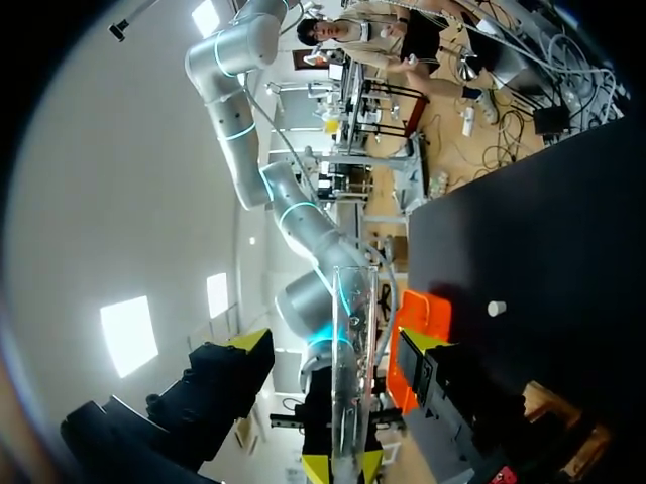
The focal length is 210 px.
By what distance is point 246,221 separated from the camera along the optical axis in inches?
155.11

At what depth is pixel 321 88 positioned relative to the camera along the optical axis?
158.40 inches

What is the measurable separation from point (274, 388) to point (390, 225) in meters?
5.488

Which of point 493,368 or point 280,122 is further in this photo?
point 280,122

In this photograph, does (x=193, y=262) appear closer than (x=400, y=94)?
No

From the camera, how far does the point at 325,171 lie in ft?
17.418

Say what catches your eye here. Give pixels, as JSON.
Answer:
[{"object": "test tube", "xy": [345, 382]}]

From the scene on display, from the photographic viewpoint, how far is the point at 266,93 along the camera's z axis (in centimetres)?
406.8

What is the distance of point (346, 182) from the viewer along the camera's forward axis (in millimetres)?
4382

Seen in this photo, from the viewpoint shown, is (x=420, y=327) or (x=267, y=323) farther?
(x=267, y=323)

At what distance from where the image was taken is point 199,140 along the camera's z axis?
2092 millimetres

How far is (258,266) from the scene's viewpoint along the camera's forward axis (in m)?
4.819

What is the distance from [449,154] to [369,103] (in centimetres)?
264.0

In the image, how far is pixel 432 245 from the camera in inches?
19.64

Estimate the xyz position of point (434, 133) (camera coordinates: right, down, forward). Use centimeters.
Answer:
(95.8, -113.4, 165.2)

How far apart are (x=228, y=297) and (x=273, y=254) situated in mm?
2071

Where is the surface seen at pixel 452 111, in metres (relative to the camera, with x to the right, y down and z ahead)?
(0.982, -1.168, 1.285)

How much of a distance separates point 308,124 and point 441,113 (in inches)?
180.55
